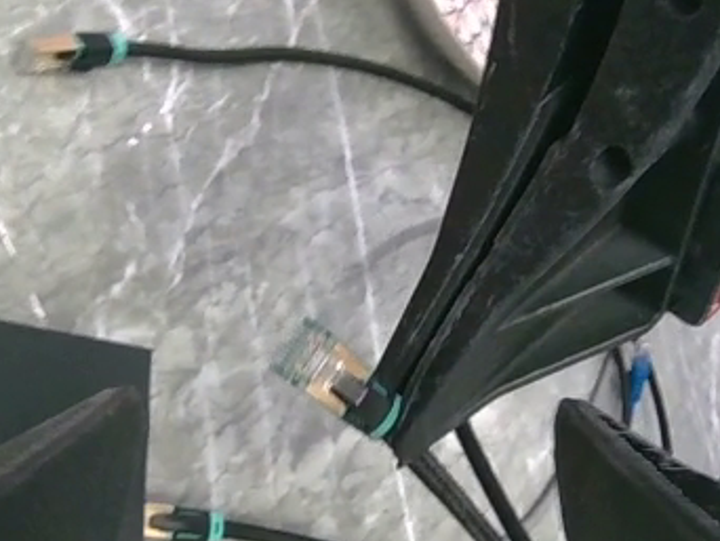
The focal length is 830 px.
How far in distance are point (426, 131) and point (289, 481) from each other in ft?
0.767

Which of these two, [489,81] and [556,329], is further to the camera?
[556,329]

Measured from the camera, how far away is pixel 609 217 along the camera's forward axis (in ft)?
0.618

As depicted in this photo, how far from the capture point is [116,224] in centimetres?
32.3

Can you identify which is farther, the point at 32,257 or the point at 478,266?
the point at 32,257

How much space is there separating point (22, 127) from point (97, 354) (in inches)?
3.77

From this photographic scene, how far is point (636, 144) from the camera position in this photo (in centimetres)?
15.5

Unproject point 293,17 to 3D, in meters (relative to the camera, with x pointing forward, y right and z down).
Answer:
(0.435, -0.034, -0.131)

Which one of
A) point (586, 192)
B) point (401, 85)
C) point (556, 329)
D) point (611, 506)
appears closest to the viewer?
point (611, 506)

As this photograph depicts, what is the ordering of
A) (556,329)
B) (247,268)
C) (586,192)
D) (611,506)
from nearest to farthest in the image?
(611,506)
(586,192)
(556,329)
(247,268)

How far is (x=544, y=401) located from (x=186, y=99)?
0.896ft

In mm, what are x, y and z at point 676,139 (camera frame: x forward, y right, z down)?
(169, 65, -27)

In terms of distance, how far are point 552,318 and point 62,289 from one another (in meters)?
0.186

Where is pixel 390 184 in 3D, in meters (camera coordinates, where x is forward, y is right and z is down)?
(0.450, 0.017, -0.046)

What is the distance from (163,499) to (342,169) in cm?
19.6

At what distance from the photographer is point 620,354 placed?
0.567m

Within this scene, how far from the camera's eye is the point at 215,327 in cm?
34.1

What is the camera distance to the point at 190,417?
32.0 centimetres

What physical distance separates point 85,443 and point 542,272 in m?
0.095

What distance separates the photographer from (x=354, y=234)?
419 millimetres

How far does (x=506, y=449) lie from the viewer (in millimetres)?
454

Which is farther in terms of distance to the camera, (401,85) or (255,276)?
(401,85)

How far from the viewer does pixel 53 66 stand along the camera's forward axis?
0.325 metres
